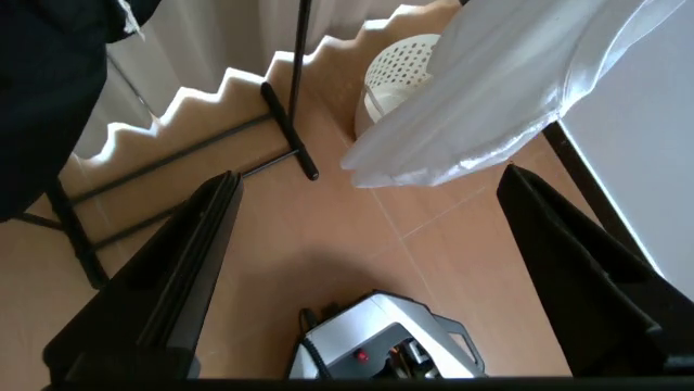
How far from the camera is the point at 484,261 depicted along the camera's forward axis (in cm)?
136.6

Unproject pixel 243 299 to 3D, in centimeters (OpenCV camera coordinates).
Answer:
(-33.9, 33.3, 116.7)

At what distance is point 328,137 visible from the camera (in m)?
1.352

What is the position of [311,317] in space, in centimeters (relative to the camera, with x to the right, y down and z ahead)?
(-9.9, 34.0, 100.9)

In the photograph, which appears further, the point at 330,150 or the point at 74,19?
the point at 330,150

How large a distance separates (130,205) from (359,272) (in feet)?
2.619

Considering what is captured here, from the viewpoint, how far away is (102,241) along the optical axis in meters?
1.114

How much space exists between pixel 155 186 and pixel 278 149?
0.431 m

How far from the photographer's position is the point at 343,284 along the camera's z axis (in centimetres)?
124.1

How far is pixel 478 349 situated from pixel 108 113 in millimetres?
1444

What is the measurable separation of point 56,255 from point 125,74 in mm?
620

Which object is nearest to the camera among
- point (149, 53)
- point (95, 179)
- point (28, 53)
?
point (28, 53)

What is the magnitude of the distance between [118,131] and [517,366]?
64.19 inches

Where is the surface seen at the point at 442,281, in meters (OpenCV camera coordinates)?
(0.356, 0.310, 1.313)

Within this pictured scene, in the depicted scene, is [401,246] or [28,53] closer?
[28,53]

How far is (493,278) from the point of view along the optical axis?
4.453ft

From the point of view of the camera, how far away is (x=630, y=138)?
1.250 meters

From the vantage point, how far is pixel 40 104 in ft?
1.370

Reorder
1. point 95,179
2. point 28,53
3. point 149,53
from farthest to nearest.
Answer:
point 95,179 > point 149,53 > point 28,53

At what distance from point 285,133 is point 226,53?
0.326 meters

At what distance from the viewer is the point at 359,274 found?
4.133 ft

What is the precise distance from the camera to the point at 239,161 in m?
1.259

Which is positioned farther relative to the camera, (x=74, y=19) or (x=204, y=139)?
(x=204, y=139)
